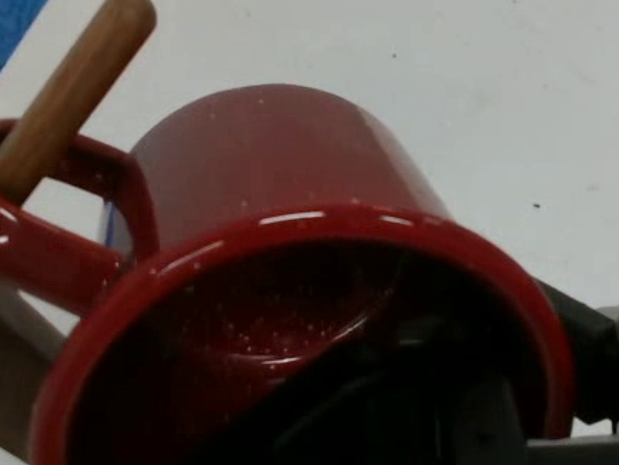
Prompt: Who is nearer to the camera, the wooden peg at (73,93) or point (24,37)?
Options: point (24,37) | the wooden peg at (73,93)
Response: the wooden peg at (73,93)

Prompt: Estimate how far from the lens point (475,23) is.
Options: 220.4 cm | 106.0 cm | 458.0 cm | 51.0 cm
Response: 51.0 cm

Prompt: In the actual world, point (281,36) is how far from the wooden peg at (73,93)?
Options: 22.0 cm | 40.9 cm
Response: 40.9 cm

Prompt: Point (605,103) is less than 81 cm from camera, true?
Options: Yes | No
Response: Yes

